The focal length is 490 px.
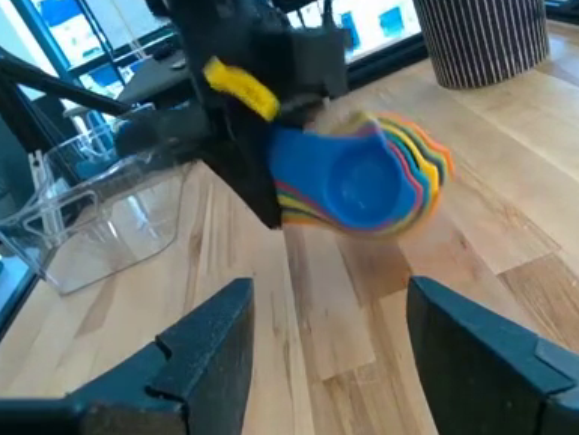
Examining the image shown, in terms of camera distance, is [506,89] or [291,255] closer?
[291,255]

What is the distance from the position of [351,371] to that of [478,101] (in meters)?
0.358

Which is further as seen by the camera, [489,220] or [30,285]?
[30,285]

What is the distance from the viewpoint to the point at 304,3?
3.585 feet

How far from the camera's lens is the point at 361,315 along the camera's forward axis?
1.072ft

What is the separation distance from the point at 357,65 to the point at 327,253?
1.464 ft

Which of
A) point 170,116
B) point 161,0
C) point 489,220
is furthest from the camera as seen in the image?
point 489,220

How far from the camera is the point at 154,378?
0.205 feet

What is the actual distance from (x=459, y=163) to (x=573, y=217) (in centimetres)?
12.8

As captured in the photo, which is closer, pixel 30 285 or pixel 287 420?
pixel 287 420

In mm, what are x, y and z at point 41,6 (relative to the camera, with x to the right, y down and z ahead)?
(-1654, -1404, 3226)

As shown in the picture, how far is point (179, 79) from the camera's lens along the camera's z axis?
109.2cm

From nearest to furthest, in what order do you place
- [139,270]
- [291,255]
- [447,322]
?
[447,322], [291,255], [139,270]

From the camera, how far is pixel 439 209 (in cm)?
38.8

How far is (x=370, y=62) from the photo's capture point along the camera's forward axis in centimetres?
74.2

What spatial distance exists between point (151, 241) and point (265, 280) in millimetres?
185

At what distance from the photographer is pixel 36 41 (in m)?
3.292

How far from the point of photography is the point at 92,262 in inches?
20.63

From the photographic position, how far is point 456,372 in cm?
8.1

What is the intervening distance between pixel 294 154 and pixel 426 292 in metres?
0.228

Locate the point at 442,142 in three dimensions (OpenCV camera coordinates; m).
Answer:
(0.151, -0.074, 0.479)

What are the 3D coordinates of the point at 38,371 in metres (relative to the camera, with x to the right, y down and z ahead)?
(-0.221, 0.135, 0.429)

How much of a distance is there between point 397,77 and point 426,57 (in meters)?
0.060
